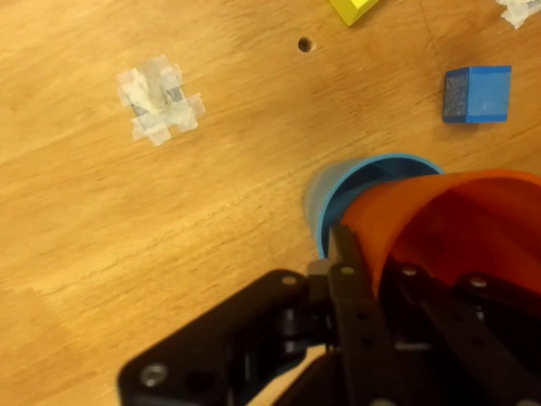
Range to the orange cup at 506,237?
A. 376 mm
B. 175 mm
B
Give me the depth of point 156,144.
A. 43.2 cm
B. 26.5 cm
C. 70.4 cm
B
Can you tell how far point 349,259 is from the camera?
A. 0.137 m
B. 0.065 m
A
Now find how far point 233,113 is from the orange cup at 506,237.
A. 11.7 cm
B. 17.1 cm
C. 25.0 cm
B
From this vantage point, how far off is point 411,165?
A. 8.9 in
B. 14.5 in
A
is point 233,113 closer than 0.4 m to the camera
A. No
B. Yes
B
